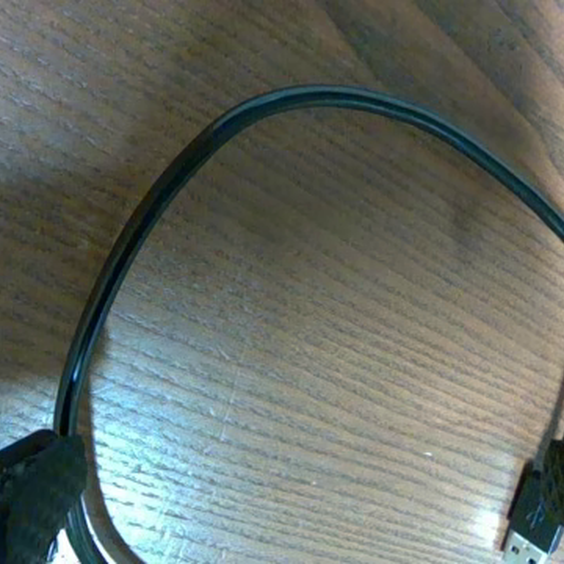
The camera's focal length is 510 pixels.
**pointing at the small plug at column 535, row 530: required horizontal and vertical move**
right 2.8 inches / down 2.9 inches

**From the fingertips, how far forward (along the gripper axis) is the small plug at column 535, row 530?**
~1.6 inches

